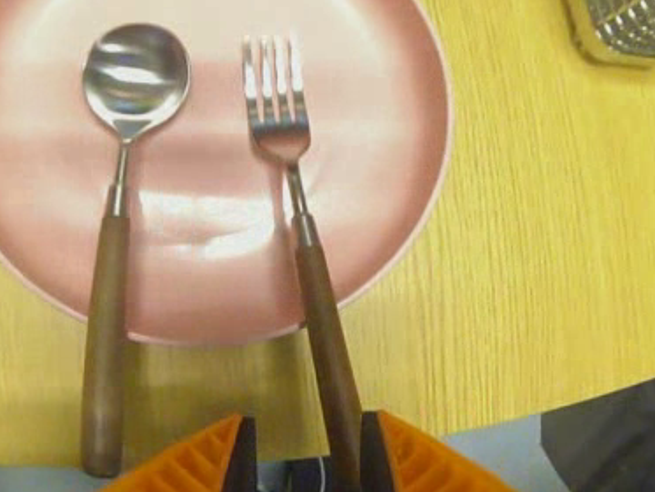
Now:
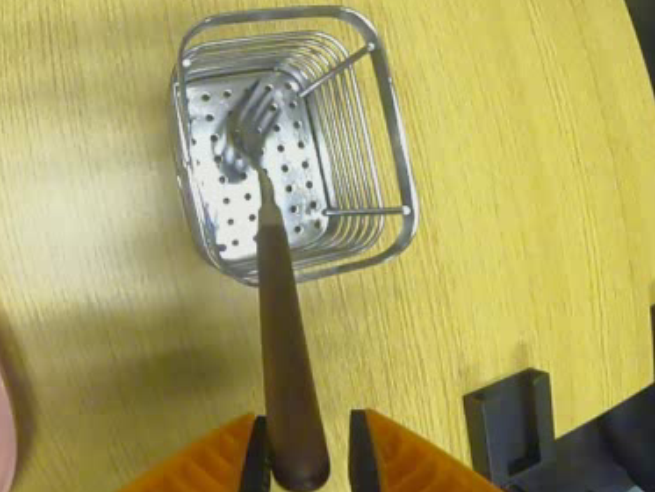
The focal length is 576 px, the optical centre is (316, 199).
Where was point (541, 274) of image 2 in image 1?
out of view
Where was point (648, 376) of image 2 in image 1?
out of view
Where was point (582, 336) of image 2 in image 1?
out of view
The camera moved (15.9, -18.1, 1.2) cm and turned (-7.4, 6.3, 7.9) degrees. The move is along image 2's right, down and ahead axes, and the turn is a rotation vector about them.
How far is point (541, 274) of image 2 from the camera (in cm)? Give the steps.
Same point in image 1: out of view, so can't triangulate
Depth: about 34.7 cm
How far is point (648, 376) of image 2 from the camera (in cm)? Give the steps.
Same point in image 1: out of view, so can't triangulate
Depth: about 38.2 cm
